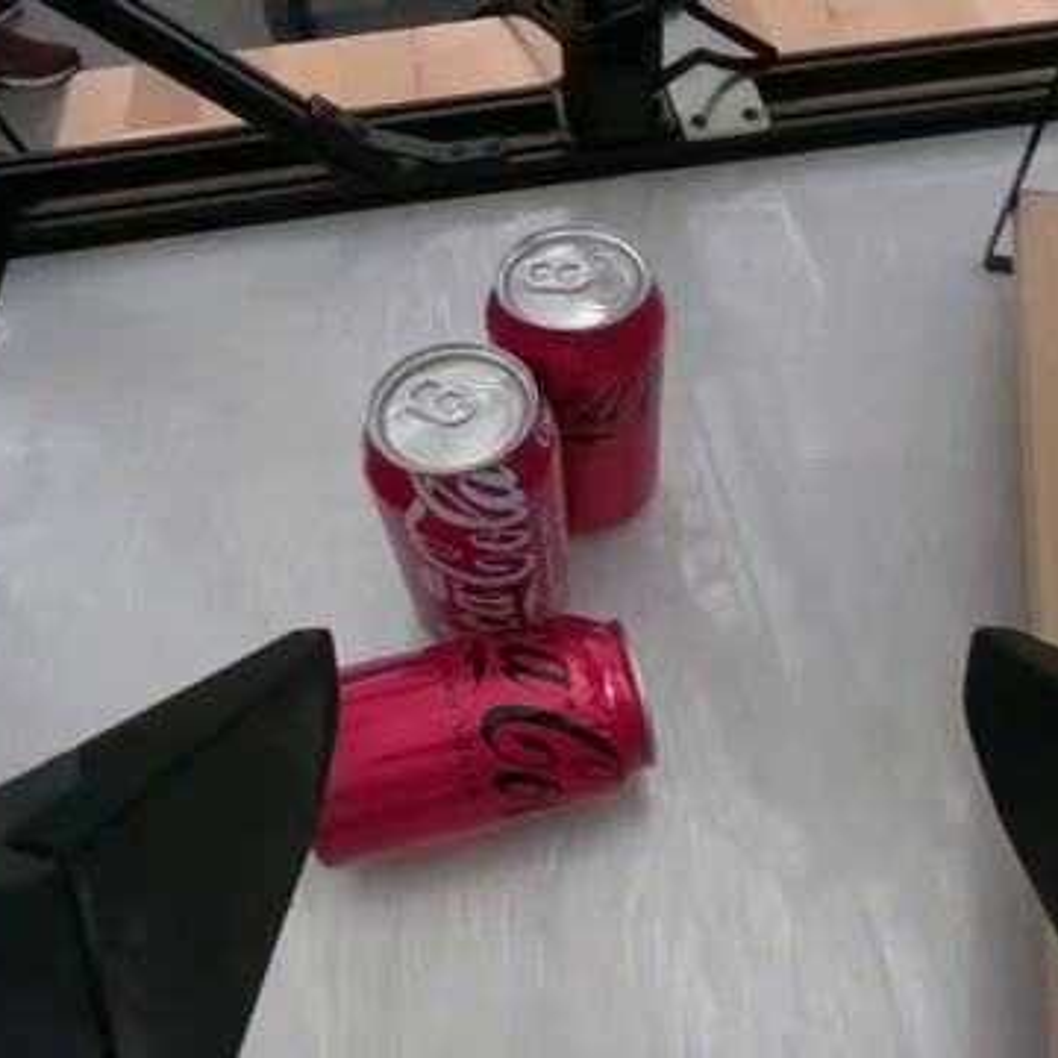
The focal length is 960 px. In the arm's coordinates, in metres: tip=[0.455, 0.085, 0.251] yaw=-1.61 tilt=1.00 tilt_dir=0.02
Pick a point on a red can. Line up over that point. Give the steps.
Red can: pixel (574, 307)
Spot straight below the gripper: (665, 1047)
Offset right in the image ≈ -0.018 m
Offset up in the image ≈ 0.202 m
Image right, in the arm's axes = (cos(yaw), sin(yaw)) = (cos(-1.61), sin(-1.61)) = (-0.039, -0.999)
Image up, in the arm's axes = (-sin(yaw), cos(yaw)) = (0.999, -0.039)
Move = offset right * image right + offset up * image up = -0.018 * (-0.039, -0.999) + 0.202 * (0.999, -0.039) = (0.203, 0.010) m
Target = tip + move = (0.455, 0.085) + (0.203, 0.010) = (0.658, 0.095) m
Distance to move = sqrt(0.203^2 + 0.010^2) = 0.203 m
Lined up to begin with (within 0.02 m)? 0.203 >= 0.02, so no
